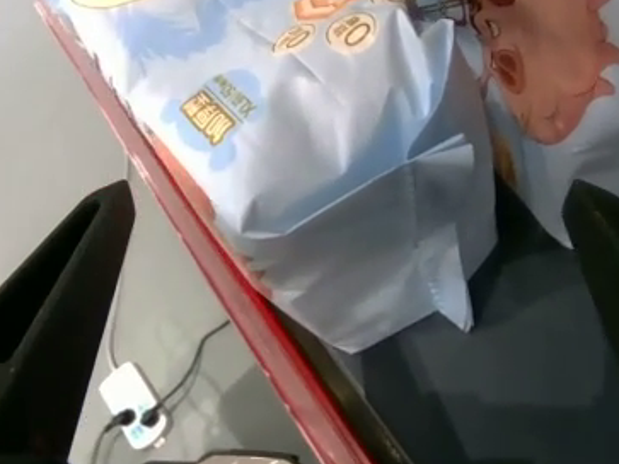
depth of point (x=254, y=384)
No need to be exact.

Approx. 1.11 metres

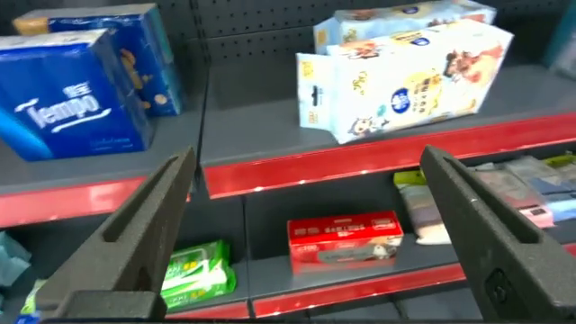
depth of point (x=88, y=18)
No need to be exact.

Approx. 0.36 metres

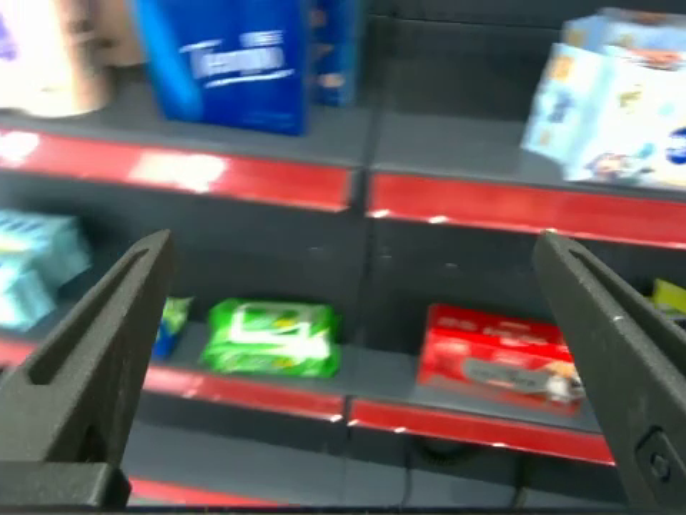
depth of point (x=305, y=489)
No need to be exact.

Approx. 0.92 metres

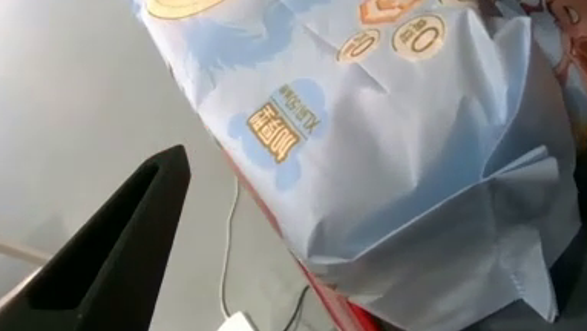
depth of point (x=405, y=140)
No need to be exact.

Approx. 0.10 metres

